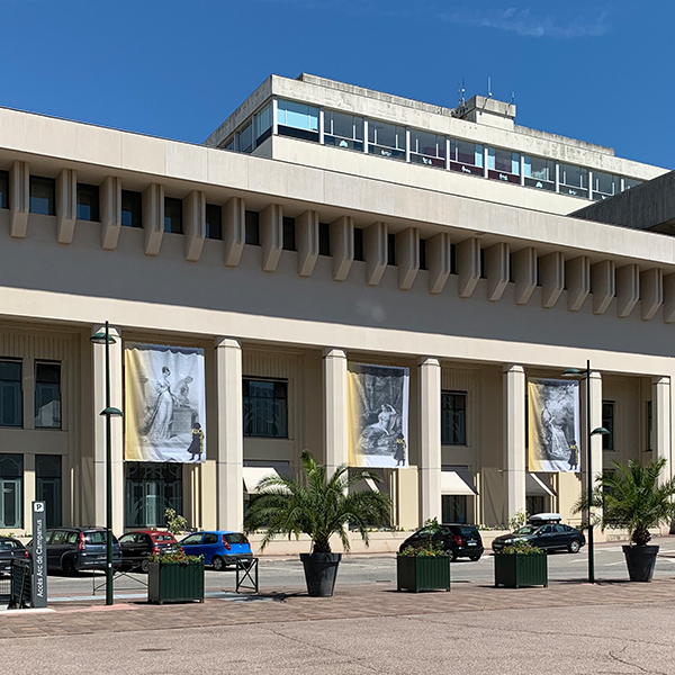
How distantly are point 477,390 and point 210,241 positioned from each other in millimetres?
18247

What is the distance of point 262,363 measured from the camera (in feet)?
156

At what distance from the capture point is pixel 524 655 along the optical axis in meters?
14.4

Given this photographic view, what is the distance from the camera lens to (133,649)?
15.4 m

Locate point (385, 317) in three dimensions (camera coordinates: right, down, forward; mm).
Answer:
(2253, -928, 47469)

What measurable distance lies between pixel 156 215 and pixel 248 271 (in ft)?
16.8

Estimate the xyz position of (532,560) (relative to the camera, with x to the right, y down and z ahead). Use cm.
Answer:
(516, 591, 2664)

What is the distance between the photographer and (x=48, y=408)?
42219 millimetres

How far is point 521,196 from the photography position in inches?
2477

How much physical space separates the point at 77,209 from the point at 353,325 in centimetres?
1368

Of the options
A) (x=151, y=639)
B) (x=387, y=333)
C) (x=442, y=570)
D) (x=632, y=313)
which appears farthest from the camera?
(x=632, y=313)

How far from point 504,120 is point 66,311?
3828 centimetres

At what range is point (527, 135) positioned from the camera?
67.4 m

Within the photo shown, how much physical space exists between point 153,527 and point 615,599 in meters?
24.7

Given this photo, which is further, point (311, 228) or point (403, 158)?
point (403, 158)

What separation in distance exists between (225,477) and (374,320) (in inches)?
411

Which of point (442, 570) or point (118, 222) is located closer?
point (442, 570)

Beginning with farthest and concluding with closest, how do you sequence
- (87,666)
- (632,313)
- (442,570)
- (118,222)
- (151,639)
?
(632,313) > (118,222) > (442,570) > (151,639) > (87,666)

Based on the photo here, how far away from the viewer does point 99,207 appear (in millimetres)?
40750

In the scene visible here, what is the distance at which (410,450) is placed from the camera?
5044cm

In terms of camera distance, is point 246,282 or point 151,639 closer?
point 151,639

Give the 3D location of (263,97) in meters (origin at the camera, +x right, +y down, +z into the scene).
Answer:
(-4.20, -13.69, 57.41)

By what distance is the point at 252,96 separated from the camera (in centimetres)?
5894
